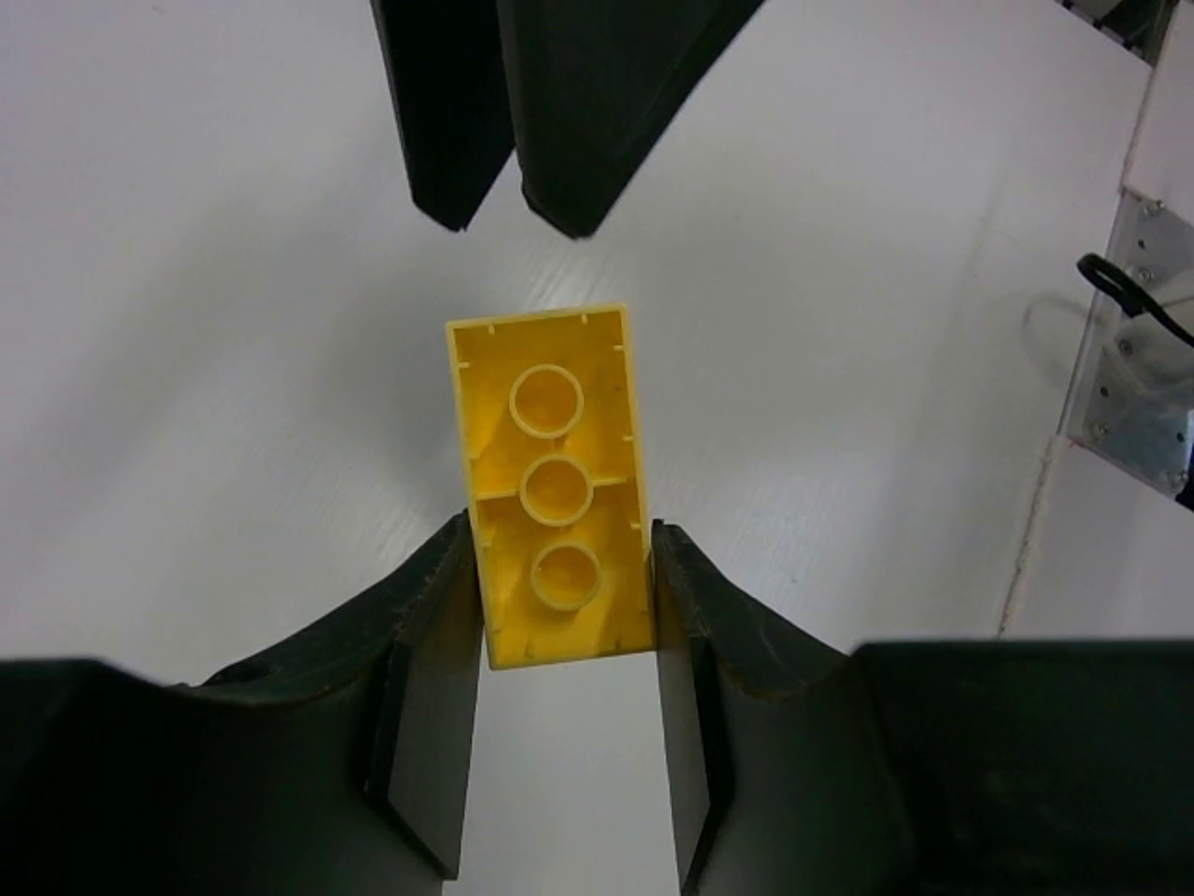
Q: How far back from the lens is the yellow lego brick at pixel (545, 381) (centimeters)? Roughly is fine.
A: 13
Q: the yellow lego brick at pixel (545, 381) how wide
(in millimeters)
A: 31
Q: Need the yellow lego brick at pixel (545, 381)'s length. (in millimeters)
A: 62
